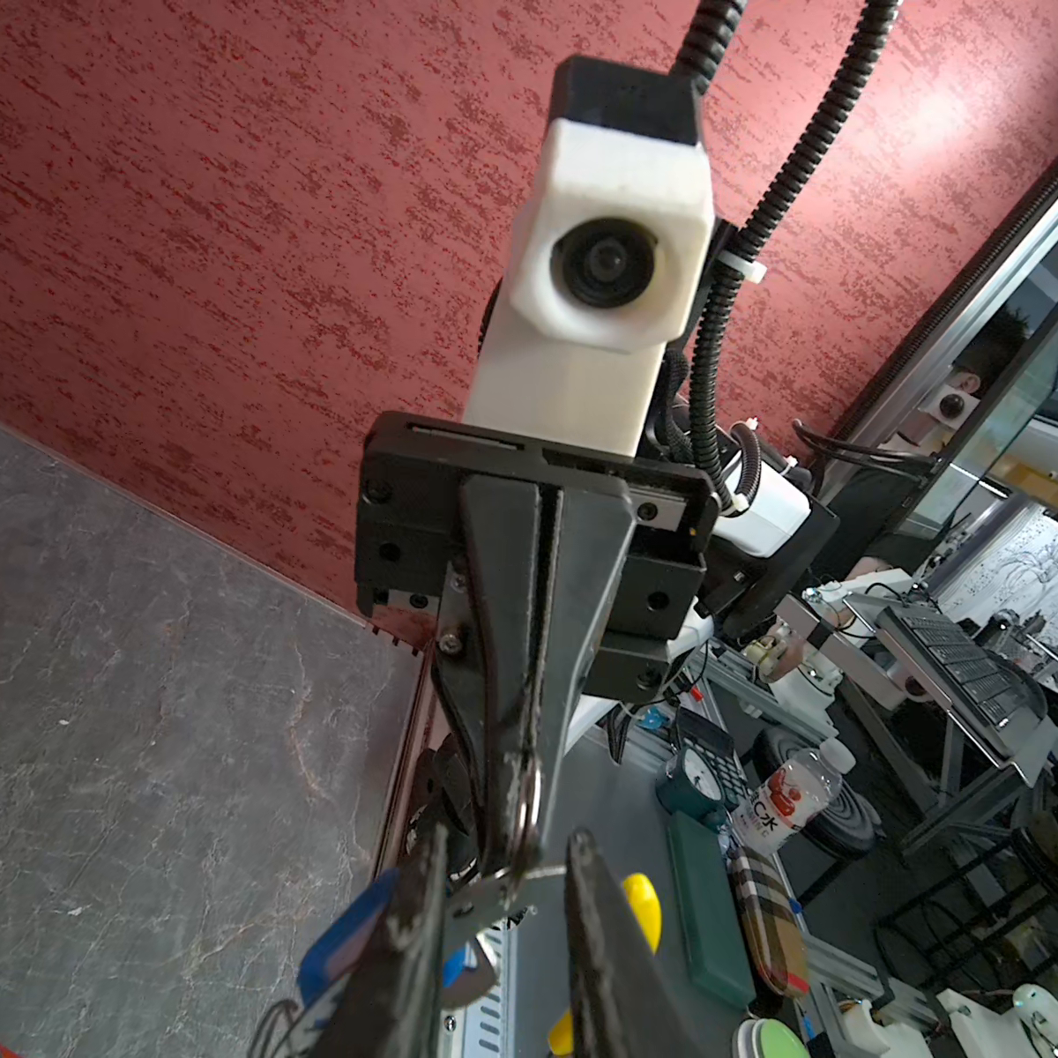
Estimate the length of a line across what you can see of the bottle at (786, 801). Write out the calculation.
Physical size: about 17.5 cm
Endpoints: (742, 841), (845, 749)
Size in pixels = sqrt((845 - 742)^2 + (841 - 749)^2) = 138 px
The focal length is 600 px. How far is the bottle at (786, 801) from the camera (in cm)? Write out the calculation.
Depth = focal length * physical size / size in pixels = 600 * 17.5 / 138 = 76.1 cm
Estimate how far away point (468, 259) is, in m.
0.648
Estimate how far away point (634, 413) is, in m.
0.160
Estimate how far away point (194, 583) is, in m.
0.648
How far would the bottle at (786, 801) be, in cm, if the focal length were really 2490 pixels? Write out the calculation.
Depth = focal length * physical size / size in pixels = 2490 * 17.5 / 138 = 315.8 cm
